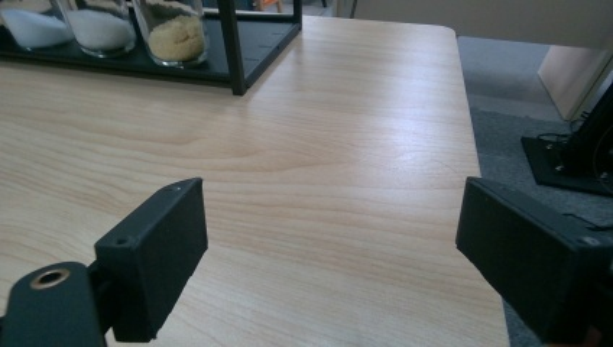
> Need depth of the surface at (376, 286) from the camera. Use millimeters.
Approx. 148 mm.
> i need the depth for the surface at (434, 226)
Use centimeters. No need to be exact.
Approx. 17 cm.
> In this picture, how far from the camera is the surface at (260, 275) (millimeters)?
Approx. 152 mm.
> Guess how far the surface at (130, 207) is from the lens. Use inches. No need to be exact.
Approx. 7 in.
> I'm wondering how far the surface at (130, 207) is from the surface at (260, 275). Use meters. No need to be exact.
Approx. 0.09 m.
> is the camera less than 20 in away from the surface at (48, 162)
Yes.
